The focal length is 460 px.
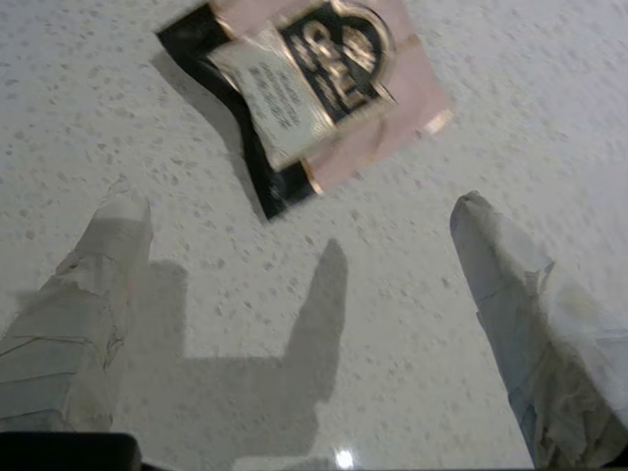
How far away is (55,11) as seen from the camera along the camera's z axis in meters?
0.17

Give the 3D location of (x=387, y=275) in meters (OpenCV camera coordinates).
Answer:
(0.030, 0.017, 0.194)

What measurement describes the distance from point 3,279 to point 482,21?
0.726 feet

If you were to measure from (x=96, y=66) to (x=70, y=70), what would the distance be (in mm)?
11

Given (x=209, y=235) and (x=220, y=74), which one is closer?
(x=220, y=74)

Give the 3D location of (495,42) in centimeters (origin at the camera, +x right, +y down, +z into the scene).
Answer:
(7.1, -7.6, 18.8)

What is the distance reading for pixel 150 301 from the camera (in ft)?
0.61

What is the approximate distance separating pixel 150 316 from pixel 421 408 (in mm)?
123

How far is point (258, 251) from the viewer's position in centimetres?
18.8

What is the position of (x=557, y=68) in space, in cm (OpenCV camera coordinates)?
(9.6, -6.6, 19.2)

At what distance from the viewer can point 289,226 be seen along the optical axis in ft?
0.62

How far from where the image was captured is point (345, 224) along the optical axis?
0.19 m

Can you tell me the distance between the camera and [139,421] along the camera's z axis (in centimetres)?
19.1

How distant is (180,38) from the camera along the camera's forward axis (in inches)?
6.11

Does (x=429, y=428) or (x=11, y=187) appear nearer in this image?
(x=11, y=187)

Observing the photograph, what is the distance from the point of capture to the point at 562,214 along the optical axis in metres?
0.20

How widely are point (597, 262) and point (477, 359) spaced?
0.211ft

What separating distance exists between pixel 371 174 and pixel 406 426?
11.0 cm

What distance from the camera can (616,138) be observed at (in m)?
0.20

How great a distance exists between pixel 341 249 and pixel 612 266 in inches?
4.48

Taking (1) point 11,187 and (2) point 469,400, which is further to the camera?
(2) point 469,400
